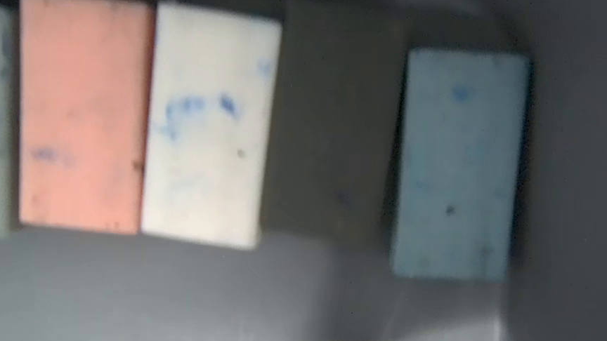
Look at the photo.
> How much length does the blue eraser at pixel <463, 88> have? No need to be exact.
0.04m.
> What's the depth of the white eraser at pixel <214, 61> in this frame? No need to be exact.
0.09m.
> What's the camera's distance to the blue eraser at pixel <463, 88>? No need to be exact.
0.09m.
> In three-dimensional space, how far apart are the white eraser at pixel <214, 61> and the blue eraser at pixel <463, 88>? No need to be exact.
0.05m.
